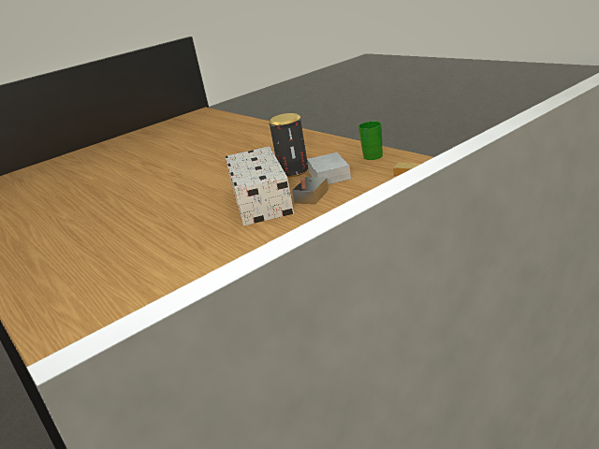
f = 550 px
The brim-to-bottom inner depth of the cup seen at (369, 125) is 6.7 centimetres.
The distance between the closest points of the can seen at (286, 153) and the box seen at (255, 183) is 1.3 centimetres.
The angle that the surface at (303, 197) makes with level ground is 90 deg.
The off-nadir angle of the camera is 63 deg.
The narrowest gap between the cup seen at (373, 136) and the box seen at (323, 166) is 5.7 centimetres.
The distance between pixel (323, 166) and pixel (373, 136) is 13.5 centimetres.
